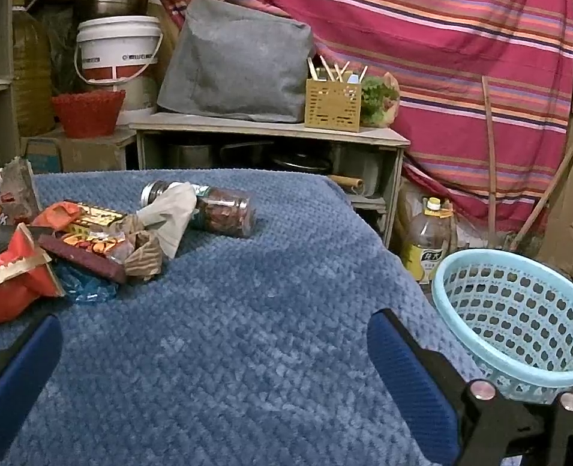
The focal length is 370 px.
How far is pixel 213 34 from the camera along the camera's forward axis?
948 millimetres

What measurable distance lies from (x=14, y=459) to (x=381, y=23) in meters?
1.46

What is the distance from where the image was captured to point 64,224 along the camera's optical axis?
41.3 cm

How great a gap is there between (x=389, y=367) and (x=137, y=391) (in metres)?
0.20

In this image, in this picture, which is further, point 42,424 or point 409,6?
point 409,6

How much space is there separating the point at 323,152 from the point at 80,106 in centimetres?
73.9

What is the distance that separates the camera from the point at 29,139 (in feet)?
2.77

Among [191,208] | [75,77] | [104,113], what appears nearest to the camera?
[191,208]

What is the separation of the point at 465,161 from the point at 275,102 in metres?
0.88

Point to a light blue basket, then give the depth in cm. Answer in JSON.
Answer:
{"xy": [518, 320], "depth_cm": 46.8}

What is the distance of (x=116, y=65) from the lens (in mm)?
1012

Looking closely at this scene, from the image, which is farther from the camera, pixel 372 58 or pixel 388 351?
pixel 372 58

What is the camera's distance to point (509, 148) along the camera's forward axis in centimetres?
136.8

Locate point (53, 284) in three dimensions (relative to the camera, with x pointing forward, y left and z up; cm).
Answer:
(28.3, 20.7, -5.1)

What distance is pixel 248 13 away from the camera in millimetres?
939

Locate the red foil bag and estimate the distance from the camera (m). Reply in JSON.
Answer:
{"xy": [8, 284], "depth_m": 0.246}

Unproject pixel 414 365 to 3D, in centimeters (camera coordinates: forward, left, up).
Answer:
(8.7, -3.4, -3.4)

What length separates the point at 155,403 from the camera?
0.22 meters

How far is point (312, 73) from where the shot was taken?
3.229 ft
